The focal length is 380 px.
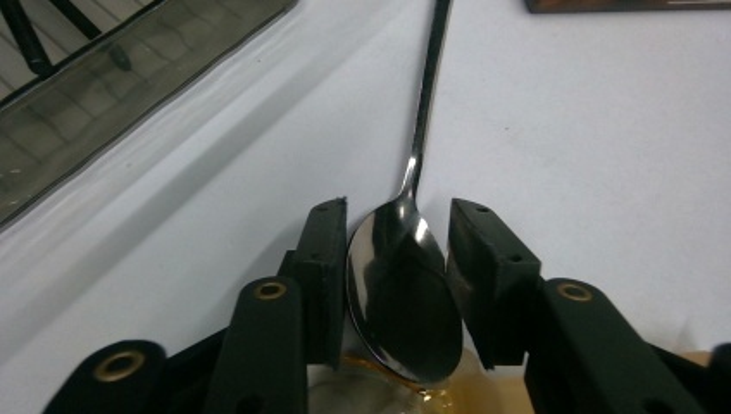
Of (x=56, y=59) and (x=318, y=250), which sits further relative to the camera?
(x=56, y=59)

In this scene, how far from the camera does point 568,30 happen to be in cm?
14.8

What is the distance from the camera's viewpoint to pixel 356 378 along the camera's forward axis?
8.6 cm

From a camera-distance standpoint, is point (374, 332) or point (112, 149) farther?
point (112, 149)

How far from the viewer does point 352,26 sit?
143mm

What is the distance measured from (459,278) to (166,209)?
0.291ft

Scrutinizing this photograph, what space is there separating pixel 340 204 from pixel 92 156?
82 millimetres

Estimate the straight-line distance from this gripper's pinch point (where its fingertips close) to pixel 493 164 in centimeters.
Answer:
4.1

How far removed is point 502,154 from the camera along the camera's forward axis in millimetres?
127

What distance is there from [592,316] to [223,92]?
0.125 meters

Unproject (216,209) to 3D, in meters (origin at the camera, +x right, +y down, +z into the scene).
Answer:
(-0.046, 0.001, 0.115)

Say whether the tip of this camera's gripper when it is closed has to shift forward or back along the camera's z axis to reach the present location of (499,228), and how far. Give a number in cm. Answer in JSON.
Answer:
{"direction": "back", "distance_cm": 3.3}

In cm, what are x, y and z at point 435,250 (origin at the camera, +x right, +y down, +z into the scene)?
(1.8, 1.1, 9.6)

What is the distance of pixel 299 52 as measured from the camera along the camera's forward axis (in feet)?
0.450

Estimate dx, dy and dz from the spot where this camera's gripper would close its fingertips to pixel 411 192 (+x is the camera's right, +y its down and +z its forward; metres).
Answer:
(0.005, -0.012, 0.006)

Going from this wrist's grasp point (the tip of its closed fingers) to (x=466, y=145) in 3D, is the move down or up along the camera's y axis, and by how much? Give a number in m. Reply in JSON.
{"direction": "up", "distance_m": 0.028}

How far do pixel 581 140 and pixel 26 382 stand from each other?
180mm

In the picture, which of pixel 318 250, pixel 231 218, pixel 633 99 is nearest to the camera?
pixel 318 250

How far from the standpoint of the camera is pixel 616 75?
0.141 meters

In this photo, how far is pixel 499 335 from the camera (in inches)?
2.83

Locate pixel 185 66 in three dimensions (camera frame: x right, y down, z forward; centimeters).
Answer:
(-5.9, -4.6, 12.2)

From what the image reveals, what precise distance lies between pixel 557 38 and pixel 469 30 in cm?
3.5

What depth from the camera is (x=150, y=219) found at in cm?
11.3

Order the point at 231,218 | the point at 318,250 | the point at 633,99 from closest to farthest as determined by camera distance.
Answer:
the point at 318,250 → the point at 231,218 → the point at 633,99

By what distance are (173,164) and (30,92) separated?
38mm

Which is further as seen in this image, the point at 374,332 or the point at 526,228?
the point at 526,228

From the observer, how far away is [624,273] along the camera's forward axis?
0.114 m
